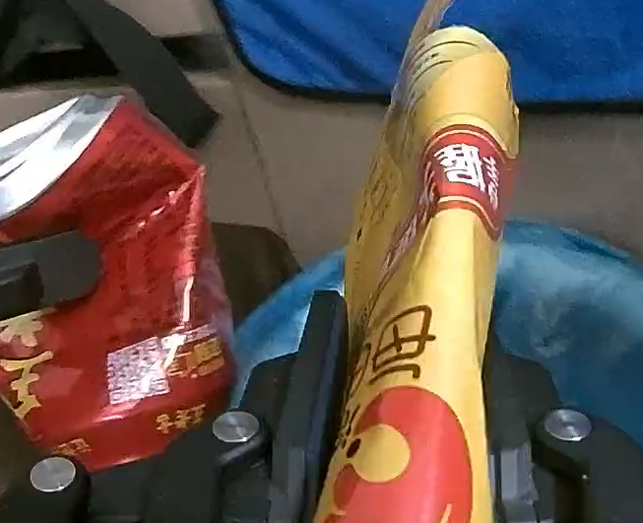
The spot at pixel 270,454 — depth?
84 mm
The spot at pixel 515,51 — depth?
235 mm
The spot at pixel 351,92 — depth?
282 mm
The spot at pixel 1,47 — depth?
358 mm
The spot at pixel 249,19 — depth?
271 mm
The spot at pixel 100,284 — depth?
164 mm
